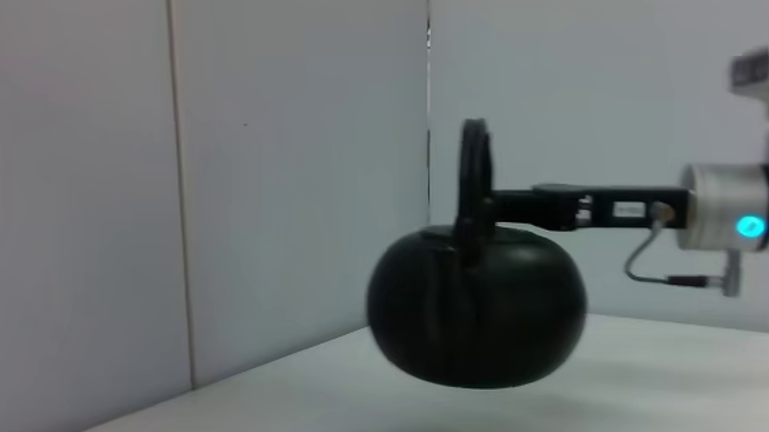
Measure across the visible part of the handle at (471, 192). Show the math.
Physical span ≈ 1.8 cm
Edge pixels: (459, 191), (493, 194)
Apparent span = √((493 − 459)² + (194 − 191)²) = 34 px
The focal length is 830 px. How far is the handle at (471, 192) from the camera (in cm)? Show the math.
Distance = focal length × physical span / apparent span = 830 × 1.8 / 34 = 43.9 cm
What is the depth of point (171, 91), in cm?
62.0
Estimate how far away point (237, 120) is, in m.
0.68
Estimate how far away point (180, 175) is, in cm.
63.6
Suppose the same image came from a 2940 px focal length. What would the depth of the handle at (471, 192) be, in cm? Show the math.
Distance = focal length × physical span / apparent span = 2940 × 1.8 / 34 = 155.6 cm
